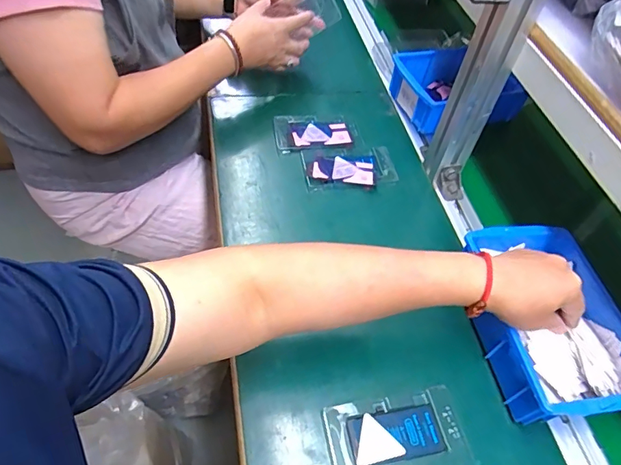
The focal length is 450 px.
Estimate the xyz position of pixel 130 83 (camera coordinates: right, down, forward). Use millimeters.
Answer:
(-235, -194, 591)

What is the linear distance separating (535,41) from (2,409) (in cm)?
54.9

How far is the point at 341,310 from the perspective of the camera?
0.392 metres

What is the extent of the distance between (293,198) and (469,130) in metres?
0.242

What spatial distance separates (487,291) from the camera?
39.3cm

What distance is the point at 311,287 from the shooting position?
0.378m

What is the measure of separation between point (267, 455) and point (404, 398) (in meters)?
0.142

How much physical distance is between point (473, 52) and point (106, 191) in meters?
0.580

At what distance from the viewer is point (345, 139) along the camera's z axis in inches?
26.37

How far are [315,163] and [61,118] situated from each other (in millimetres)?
326

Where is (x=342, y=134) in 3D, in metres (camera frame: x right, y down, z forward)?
(0.048, -0.146, 0.674)

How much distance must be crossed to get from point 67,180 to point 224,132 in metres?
0.266

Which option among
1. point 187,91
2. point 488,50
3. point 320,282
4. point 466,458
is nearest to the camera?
point 320,282

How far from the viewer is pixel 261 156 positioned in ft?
2.108

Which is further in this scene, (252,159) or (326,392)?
(252,159)

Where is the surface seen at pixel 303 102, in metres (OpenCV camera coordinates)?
(-0.011, -0.218, 0.758)

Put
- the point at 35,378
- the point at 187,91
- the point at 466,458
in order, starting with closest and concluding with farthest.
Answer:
the point at 35,378
the point at 466,458
the point at 187,91

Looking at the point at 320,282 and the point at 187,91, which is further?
the point at 187,91

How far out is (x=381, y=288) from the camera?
1.274 ft

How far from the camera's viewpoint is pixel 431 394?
17.75 inches

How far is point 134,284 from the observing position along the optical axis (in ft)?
0.948

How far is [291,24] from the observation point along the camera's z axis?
67.8 centimetres

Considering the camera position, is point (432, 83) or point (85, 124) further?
point (432, 83)
